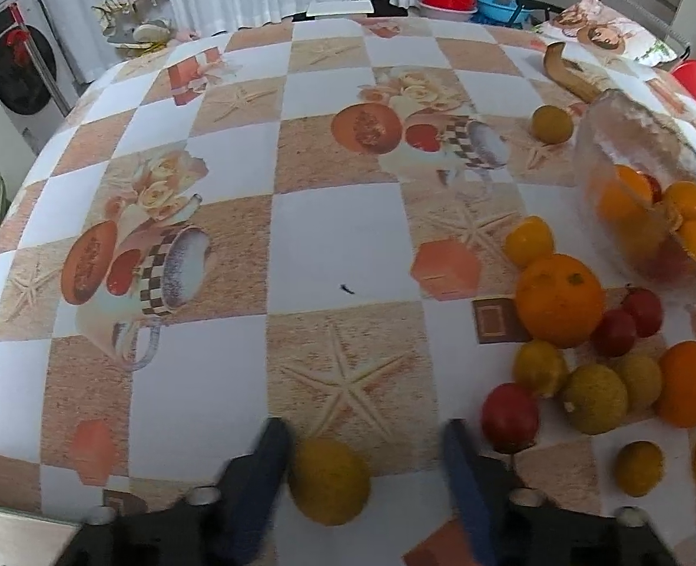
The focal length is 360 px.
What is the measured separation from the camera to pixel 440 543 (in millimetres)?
97

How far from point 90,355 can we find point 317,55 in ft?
0.860

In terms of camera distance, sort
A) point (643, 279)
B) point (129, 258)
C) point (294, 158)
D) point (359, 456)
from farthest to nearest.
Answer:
point (294, 158), point (129, 258), point (643, 279), point (359, 456)

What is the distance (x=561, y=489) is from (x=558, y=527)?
0.064 m

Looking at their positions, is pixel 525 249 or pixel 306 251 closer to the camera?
pixel 525 249

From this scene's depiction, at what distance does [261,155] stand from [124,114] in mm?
158

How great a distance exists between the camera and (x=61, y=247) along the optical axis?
0.171m

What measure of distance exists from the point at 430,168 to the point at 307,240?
3.00 inches

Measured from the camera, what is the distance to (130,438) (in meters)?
0.120

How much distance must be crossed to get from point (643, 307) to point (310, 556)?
0.168 m

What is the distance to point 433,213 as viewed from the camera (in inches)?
6.52

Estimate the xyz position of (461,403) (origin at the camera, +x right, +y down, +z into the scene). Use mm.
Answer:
(41, 43, 122)

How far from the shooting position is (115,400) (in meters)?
0.128

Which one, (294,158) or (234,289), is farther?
(294,158)

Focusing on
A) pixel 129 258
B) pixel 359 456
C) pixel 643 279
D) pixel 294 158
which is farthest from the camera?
pixel 294 158

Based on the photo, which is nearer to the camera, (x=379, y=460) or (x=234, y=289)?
(x=379, y=460)

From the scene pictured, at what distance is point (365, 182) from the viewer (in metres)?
0.177

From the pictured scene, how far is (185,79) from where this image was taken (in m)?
0.252

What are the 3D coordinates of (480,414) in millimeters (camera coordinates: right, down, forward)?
(48, 47, 119)

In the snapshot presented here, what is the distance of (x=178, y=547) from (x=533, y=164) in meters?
0.229

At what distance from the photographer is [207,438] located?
0.120m

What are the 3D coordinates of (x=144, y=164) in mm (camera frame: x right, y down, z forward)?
(-130, -80, 199)

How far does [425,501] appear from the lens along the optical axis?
105 millimetres
